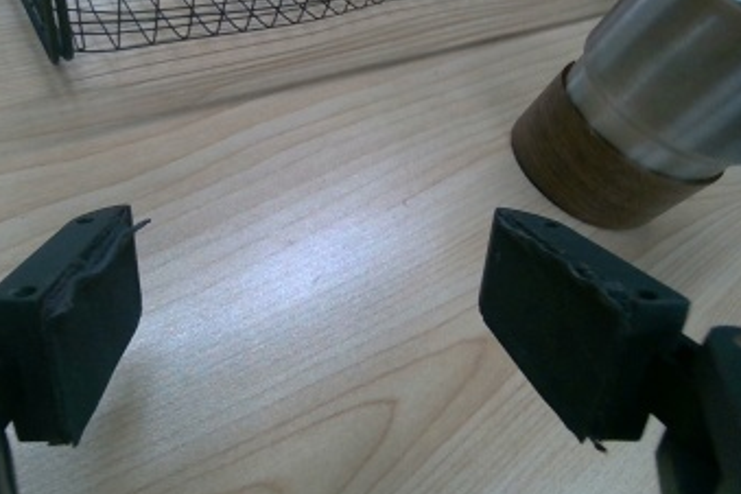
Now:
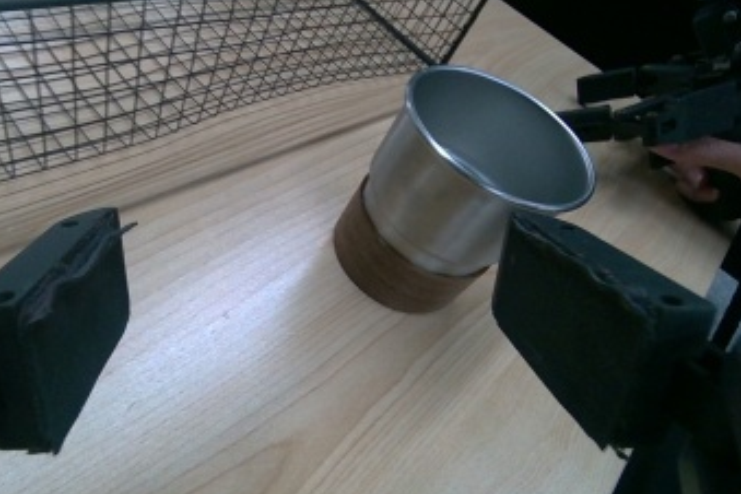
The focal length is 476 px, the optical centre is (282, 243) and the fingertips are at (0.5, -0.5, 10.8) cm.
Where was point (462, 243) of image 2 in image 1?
[714, 124]
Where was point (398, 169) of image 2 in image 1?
[651, 32]
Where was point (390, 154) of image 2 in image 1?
[636, 18]
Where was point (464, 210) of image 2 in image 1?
[736, 79]
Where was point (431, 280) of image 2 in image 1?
[648, 182]
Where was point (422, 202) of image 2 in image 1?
[675, 72]
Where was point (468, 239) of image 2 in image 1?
[726, 118]
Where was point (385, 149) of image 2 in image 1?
[624, 15]
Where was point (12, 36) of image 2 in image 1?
out of view
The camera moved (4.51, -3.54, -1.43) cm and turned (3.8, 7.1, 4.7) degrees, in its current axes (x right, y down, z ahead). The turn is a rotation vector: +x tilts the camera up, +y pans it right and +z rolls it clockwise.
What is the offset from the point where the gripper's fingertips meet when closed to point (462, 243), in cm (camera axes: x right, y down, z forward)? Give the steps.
Match in image 1: (714, 124)
Lens distortion: small
Corrected for the turn = (714, 124) rotated by (-3.8, -7.1, -4.7) degrees = (603, 138)
Shift in x = 603 - 462 = 141 px
Pixels from centre = 603 - 282 = 321 px
Depth = (focal length * move right - pixels from centre * move ahead) / shift = (476 * 4.51 - 321 * (-1.43)) / 141 = (2146.76 - (-459.03)) / 141 = 2605.79 / 141 = 18.5 cm
Right of the camera = (x - centre x) * depth / focal length = (462 - 282) * 18.5 / 476 = 7.0 cm
Down from the camera = (y - centre y) * depth / focal length = (243 - 243) * 18.5 / 476 = 0.0 cm
From the fingertips = (right, down, depth) - fingertips = (7.0, 0.0, 18.5) - (0.5, -0.5, 10.8) = (6.5, 0.5, 7.7) cm
Between the fingers? no
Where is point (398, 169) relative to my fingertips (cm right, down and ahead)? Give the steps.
Match in image 1: (651, 32)
Lens distortion: small
Corrected for the turn = (651, 32) rotated by (-3.8, -7.1, -4.7) degrees = (542, 59)
Shift in x = 542 - 398 = 144 px
Pixels from centre = 542 - 282 = 260 px
Depth = (focal length * move right - pixels from centre * move ahead) / shift = (476 * 4.51 - 260 * (-1.43)) / 144 = (2146.76 - (-371.8)) / 144 = 2518.56 / 144 = 17.5 cm
Right of the camera = (x - centre x) * depth / focal length = (398 - 282) * 17.5 / 476 = 4.3 cm
Down from the camera = (y - centre y) * depth / focal length = (169 - 243) * 17.5 / 476 = -2.7 cm
From the fingertips = (right, down, depth) - fingertips = (4.3, -2.7, 17.5) - (0.5, -0.5, 10.8) = (3.8, -2.2, 6.7) cm
Between the fingers? no
